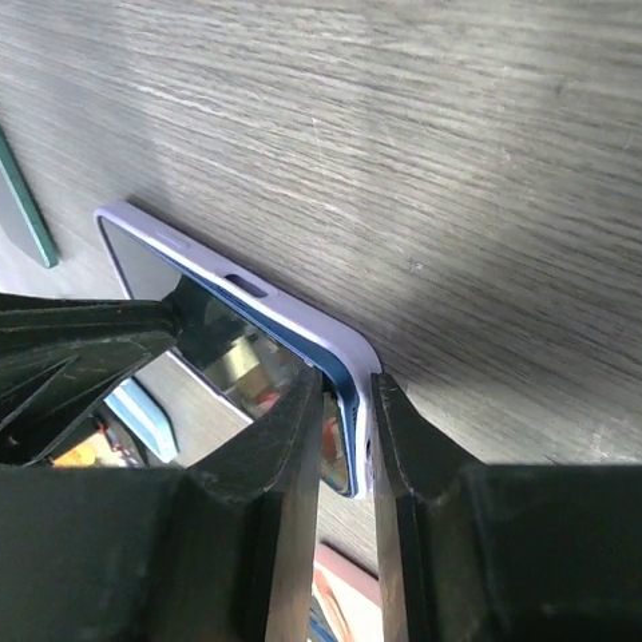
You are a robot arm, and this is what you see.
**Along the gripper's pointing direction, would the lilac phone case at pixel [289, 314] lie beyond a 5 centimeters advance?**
no

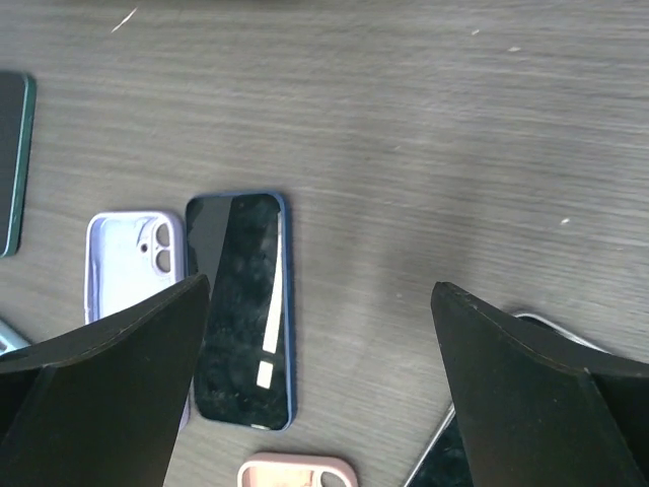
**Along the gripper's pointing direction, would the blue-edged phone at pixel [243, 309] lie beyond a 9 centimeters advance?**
no

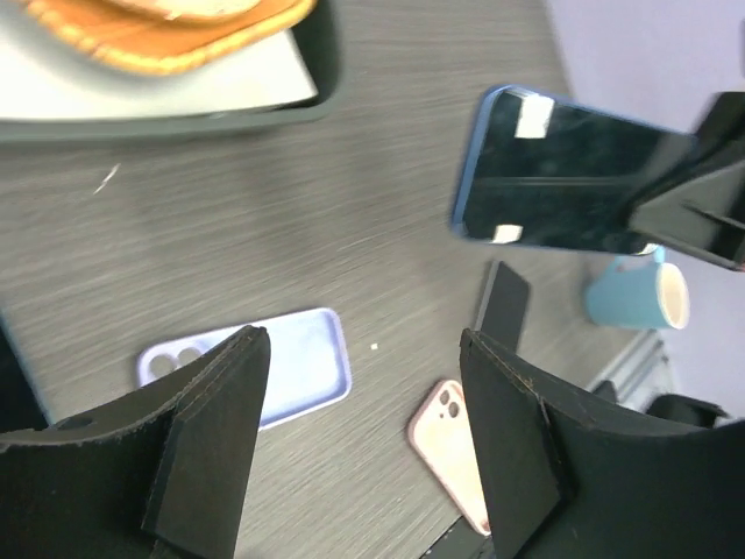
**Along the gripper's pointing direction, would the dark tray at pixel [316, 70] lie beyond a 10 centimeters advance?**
yes

